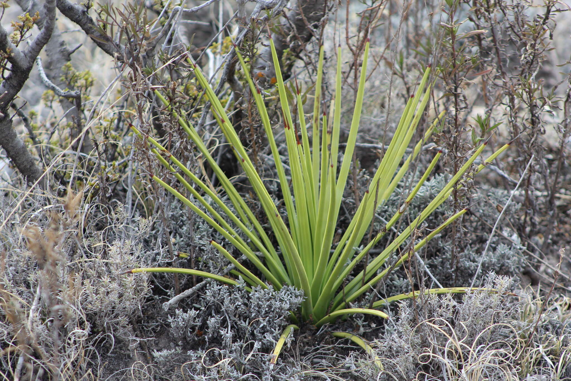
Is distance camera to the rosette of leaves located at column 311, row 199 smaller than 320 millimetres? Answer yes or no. no
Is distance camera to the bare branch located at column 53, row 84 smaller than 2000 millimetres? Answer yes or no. yes
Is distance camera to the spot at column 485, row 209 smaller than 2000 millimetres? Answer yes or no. yes
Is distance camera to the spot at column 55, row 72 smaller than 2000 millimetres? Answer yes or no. yes
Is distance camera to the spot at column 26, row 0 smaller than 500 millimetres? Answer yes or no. no
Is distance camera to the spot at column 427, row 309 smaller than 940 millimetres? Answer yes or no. yes
